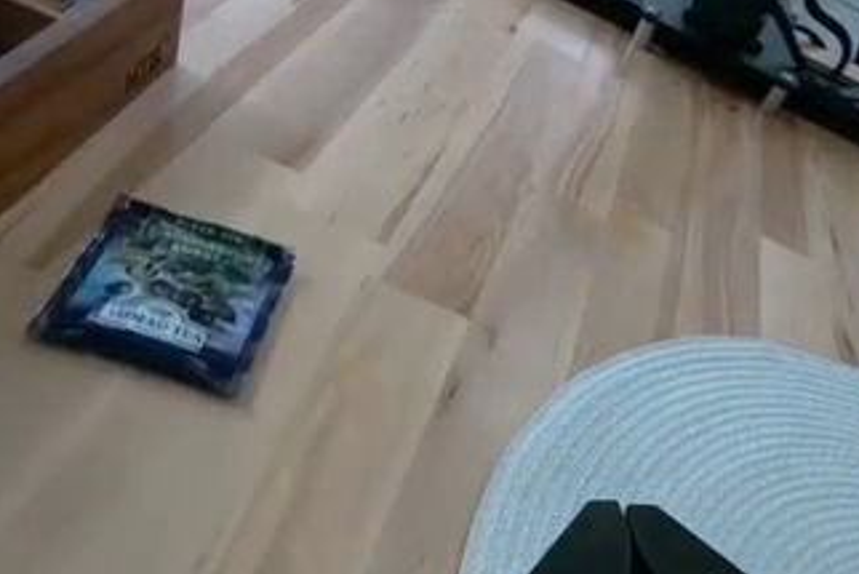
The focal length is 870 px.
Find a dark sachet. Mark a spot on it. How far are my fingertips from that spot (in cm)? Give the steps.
Where the fingertips would meet: pixel (639, 551), depth ≈ 11.0 cm
Dark sachet: pixel (164, 300), depth ≈ 28.5 cm
Forward = object depth − fingertip depth = 28.5 − 11.0 = 17.5 cm
Right of the fingertips ≈ -14.1 cm
Down from the fingertips ≈ -5.2 cm
Total distance = √(forward² + right² + down²) = √(17.5² + (-14.1)² + (-5.2)²) = 23.1 cm
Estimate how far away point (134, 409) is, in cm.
25.8
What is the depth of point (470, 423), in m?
0.31
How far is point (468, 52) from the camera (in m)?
0.50
